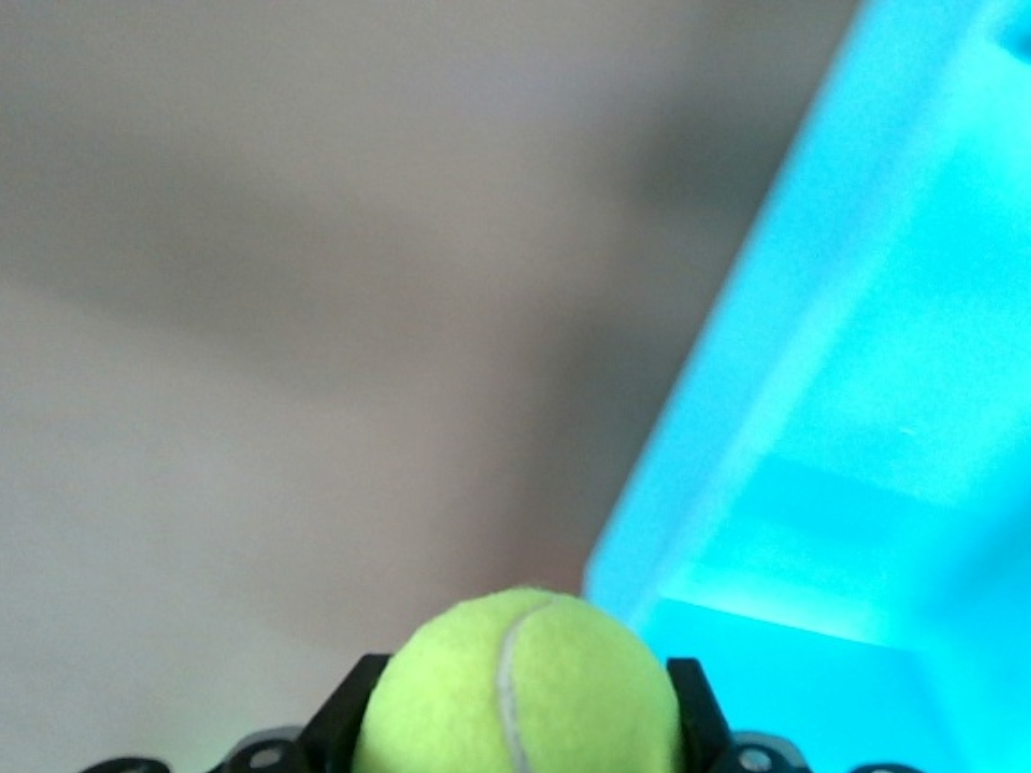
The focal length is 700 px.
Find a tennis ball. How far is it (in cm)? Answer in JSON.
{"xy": [518, 743], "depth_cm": 11.6}
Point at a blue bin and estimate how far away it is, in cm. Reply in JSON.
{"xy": [884, 514], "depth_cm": 36.9}
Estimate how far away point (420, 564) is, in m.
0.376
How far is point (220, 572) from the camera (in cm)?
37.5
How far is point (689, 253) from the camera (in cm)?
27.4
